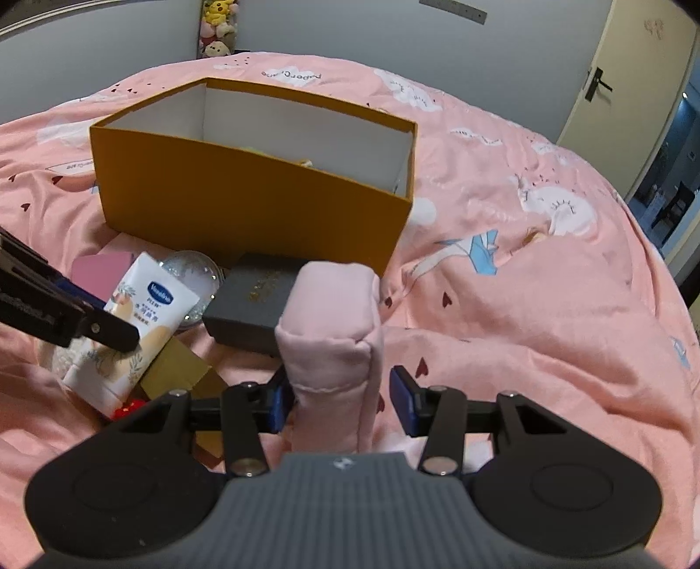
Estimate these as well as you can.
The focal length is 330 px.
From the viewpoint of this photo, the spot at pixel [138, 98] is 508 mm away.
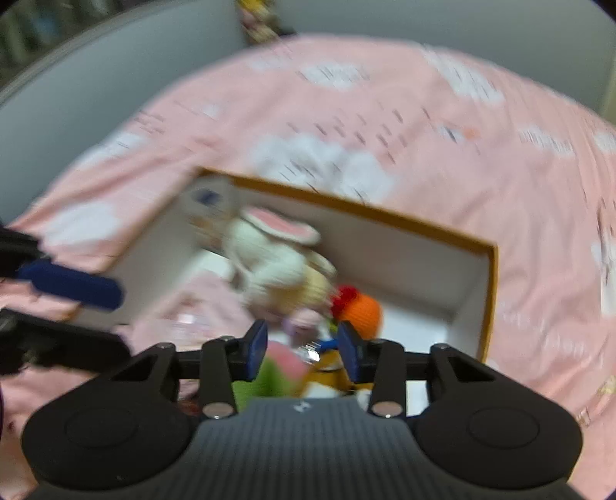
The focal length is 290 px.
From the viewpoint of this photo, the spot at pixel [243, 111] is 524 mm away.
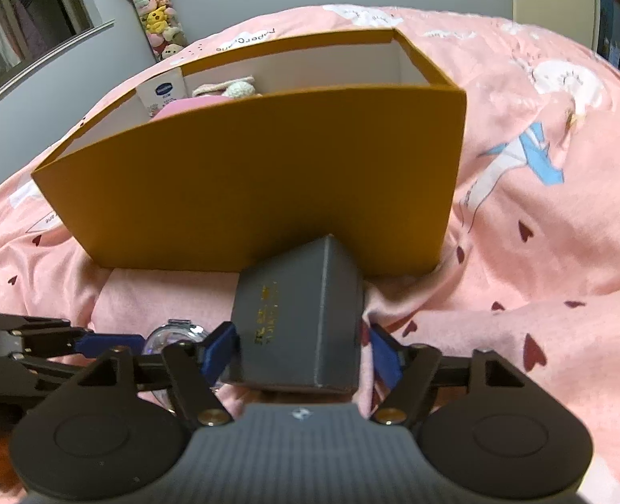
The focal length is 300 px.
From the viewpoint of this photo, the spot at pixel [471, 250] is 193 mm away.
